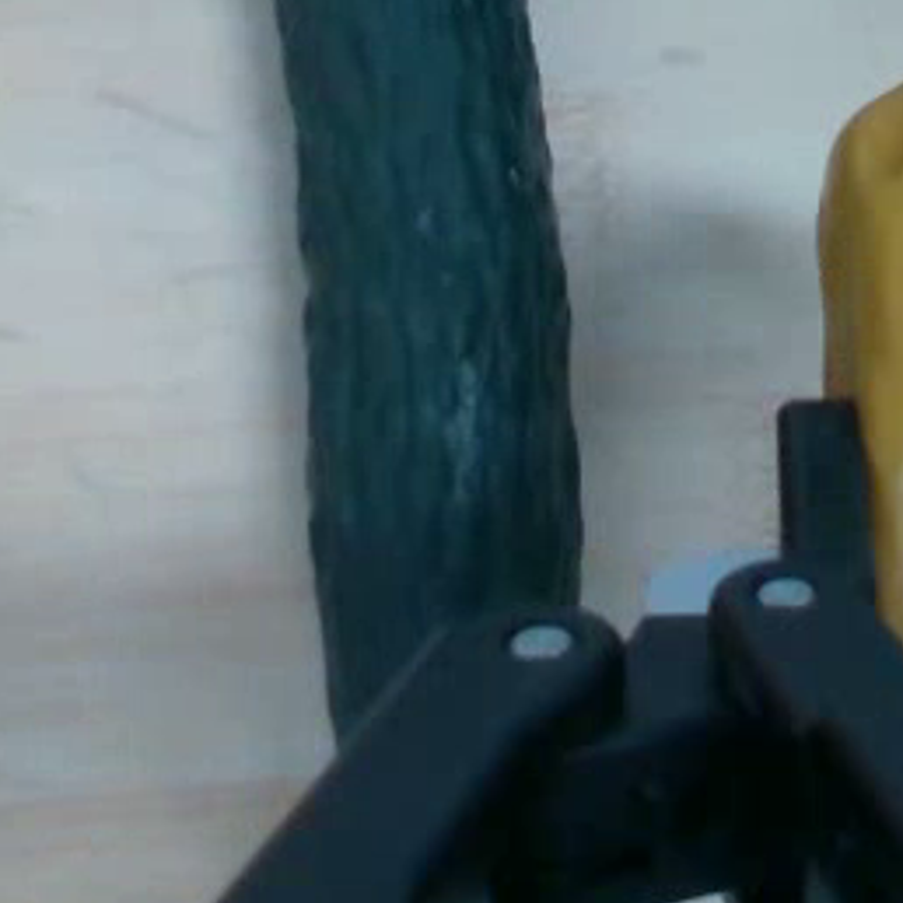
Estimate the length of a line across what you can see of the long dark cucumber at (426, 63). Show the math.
Real span ≈ 3.4 cm
Edge pixels: (290, 79), (530, 52)
Apparent span = √((530 - 290)² + (79 - 52)²) = 242 px
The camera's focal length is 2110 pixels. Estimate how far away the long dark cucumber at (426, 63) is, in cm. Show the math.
Depth = focal length · real span / apparent span = 2110 · 3.4 / 242 = 29.6 cm
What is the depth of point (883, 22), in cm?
32.9
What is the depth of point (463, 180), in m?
0.288
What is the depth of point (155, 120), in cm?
31.4
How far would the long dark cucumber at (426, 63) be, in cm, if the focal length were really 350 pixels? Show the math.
Depth = focal length · real span / apparent span = 350 · 3.4 / 242 = 4.9 cm
